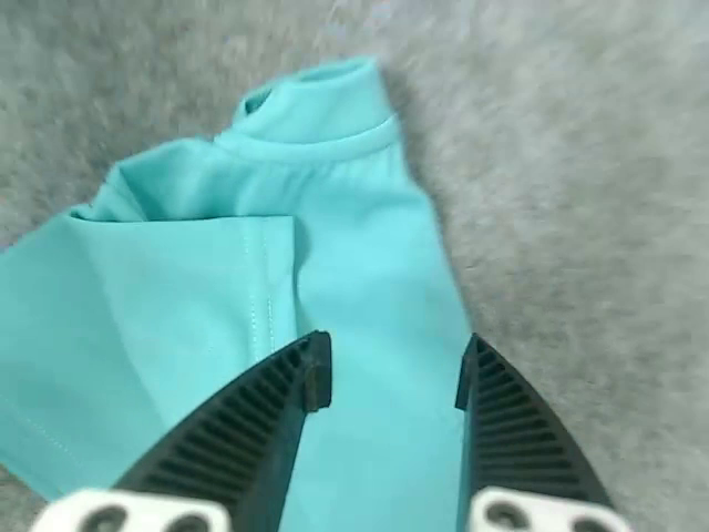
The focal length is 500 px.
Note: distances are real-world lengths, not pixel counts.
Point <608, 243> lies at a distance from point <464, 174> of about 7.4cm.
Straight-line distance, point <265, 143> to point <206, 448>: 11.9cm.
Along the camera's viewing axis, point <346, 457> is 23.3cm out.
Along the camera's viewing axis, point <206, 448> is 8.9cm out.
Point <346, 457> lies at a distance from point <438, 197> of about 12.6cm.
